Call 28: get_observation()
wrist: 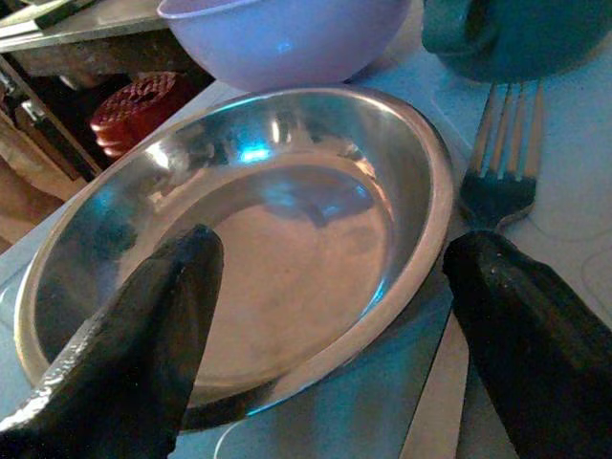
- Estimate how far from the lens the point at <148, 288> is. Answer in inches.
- Roughly 2.7 inches
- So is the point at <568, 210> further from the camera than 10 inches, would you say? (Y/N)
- N
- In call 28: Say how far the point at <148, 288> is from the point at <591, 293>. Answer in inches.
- Roughly 4.1 inches
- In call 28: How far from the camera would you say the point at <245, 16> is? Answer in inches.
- Roughly 6.6 inches
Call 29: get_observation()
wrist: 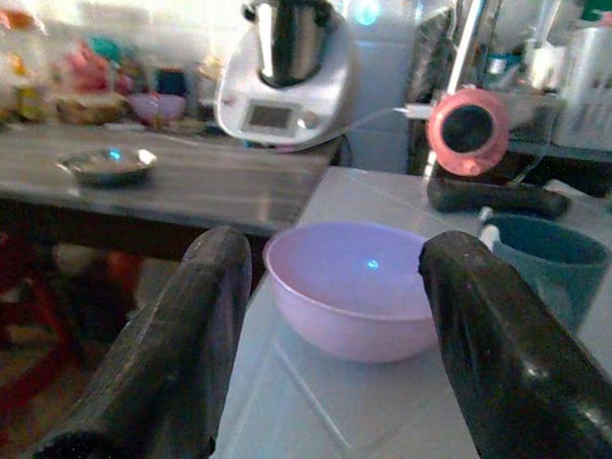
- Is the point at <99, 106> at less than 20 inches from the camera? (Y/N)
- N
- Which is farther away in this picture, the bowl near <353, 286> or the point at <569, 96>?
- The point at <569, 96>
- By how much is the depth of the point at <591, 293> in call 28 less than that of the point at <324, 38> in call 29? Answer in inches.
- 26.7 inches
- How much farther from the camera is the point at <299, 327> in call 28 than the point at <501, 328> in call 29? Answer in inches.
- 2.5 inches
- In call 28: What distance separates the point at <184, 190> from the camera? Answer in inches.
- Roughly 7.8 inches
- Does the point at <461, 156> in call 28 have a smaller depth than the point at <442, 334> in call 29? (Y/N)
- N
